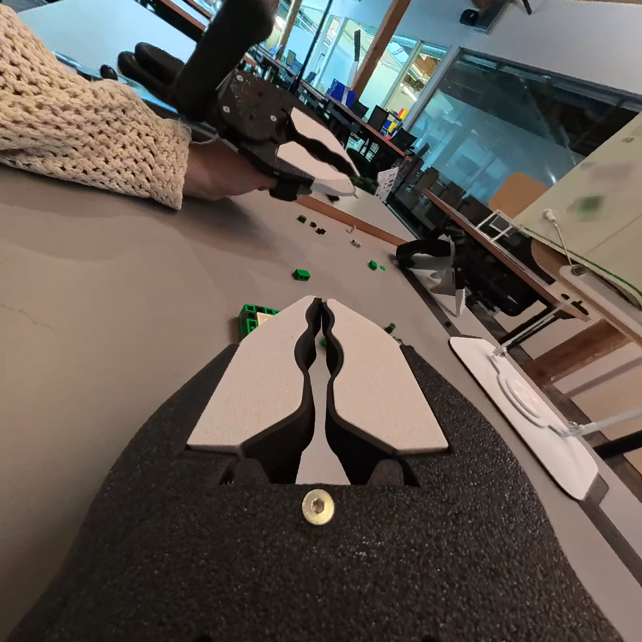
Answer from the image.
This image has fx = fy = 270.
depth at the white stand @ (521,410):
359 mm
the spot at (560,474) distance from lens:
307 mm
camera-to-spot at (362,339) distance:
97 mm
